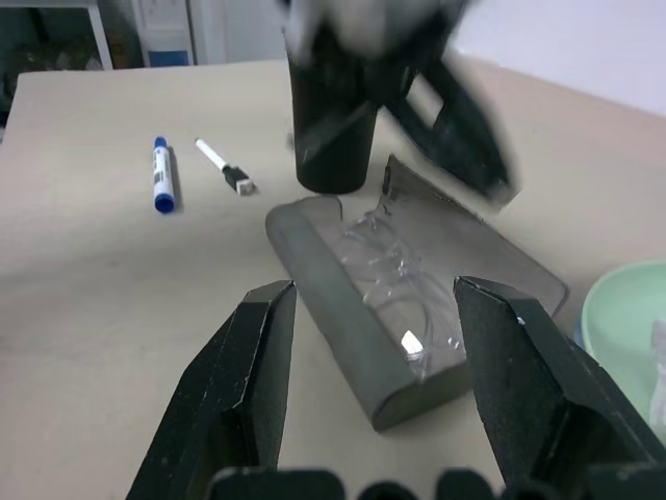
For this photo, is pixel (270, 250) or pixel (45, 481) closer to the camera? pixel (45, 481)
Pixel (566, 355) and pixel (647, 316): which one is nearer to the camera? pixel (566, 355)
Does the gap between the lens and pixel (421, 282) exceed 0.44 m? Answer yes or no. no
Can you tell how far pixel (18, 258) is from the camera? 0.256 m
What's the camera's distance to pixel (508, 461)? 0.073 m
